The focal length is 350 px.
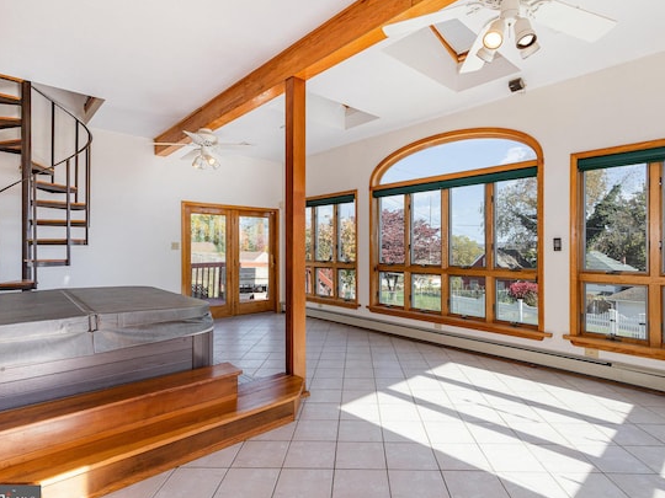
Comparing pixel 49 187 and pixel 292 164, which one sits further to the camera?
pixel 49 187

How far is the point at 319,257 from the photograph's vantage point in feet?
22.3

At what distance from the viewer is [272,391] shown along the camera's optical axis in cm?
279

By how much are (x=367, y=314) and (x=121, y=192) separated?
4198mm

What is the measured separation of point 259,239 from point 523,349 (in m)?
5.01

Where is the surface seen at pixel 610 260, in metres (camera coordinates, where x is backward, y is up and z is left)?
(-3.46, -0.11, -2.84)

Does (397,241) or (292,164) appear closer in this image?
(292,164)

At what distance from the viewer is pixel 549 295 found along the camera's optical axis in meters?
3.74

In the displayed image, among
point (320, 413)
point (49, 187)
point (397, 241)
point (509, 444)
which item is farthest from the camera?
point (397, 241)

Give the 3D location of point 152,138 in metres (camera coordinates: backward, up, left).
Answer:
(-5.67, 1.73, 2.80)

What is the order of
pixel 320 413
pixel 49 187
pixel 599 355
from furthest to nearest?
pixel 49 187 > pixel 599 355 > pixel 320 413

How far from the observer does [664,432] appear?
243 cm

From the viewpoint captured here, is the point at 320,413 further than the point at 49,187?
No

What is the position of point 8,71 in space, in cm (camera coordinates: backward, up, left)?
(-357, 171, 312)

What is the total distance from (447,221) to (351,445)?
3300 mm

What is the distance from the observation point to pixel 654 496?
1.83 metres

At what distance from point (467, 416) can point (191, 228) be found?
17.2 ft

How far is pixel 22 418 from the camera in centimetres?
191

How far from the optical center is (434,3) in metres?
2.17

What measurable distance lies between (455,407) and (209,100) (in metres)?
4.09

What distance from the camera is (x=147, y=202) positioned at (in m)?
5.69

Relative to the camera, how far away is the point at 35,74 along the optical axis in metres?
3.58

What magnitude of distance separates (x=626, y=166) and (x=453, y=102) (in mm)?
1937
